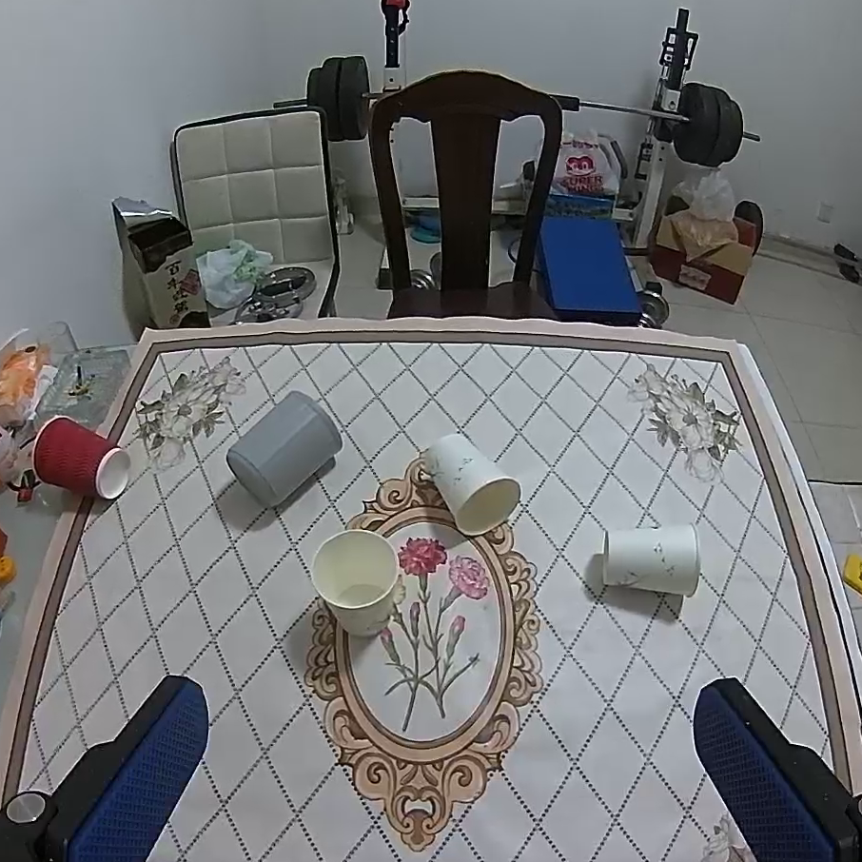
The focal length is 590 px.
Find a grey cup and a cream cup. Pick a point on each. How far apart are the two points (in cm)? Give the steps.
Grey cup: pixel (292, 440), depth ≈ 57.7 cm
Cream cup: pixel (356, 574), depth ≈ 50.5 cm
Offset in the image plane ≈ 14.9 cm
Depth offset = 57.7 - 50.5 = 7.2 cm
Distance = sqrt(offset in the image plane^2 + depth offset^2) = sqrt(14.9^2 + 7.2^2) = 16.5 cm
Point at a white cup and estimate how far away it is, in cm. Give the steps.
Position in the image: (478, 492)
Edge pixels: (451, 435), (498, 524)
Span in pixels = sqrt((498 - 451)^2 + (524 - 435)^2) = 101 px
Actual span ≈ 10.2 cm
Distance from the camera = focal length * actual span / span in pixels = 590 * 10.2 / 101 = 59.6 cm
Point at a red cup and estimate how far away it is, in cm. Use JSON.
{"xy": [75, 458], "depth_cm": 57.1}
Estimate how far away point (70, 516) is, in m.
0.603
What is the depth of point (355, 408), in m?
0.695
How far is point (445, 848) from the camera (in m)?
0.428
